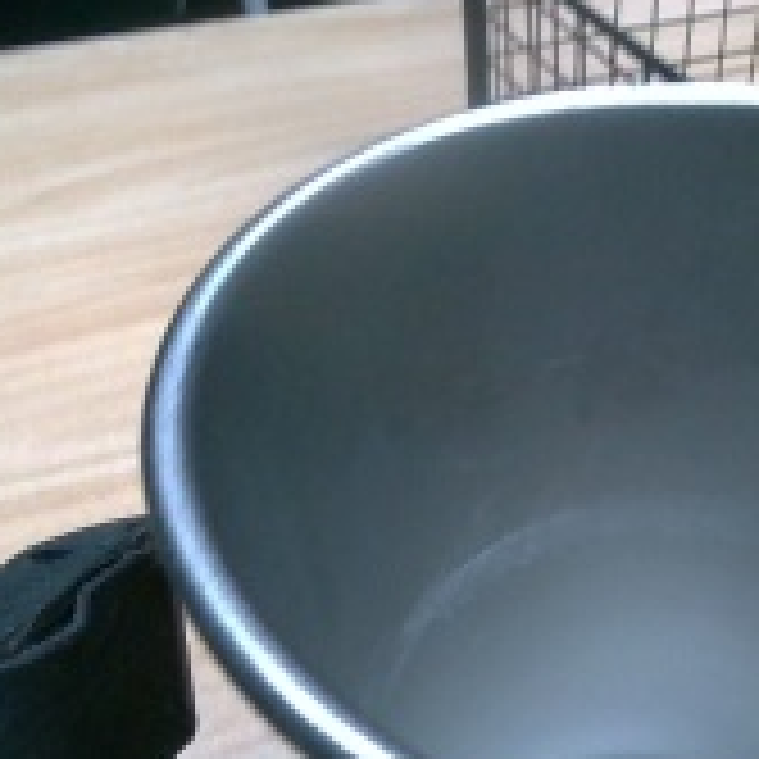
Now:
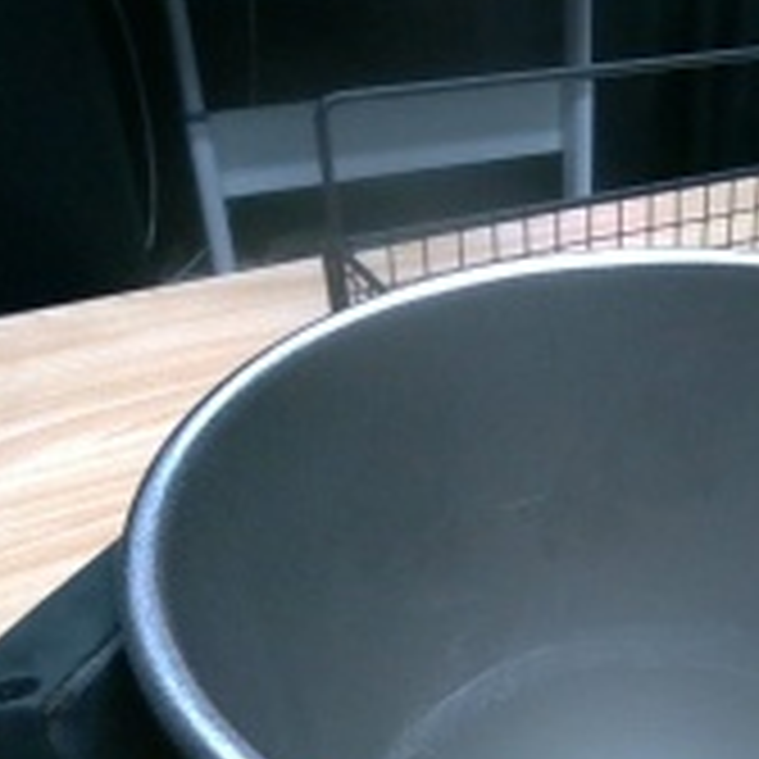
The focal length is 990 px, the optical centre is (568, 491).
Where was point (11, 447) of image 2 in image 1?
[78, 190]
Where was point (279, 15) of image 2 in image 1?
out of view
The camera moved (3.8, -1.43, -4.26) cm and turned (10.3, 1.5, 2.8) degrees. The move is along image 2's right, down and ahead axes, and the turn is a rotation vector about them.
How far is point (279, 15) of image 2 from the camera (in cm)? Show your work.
Match in image 1: out of view, so can't triangulate
Depth by eye ≈ 177.1 cm
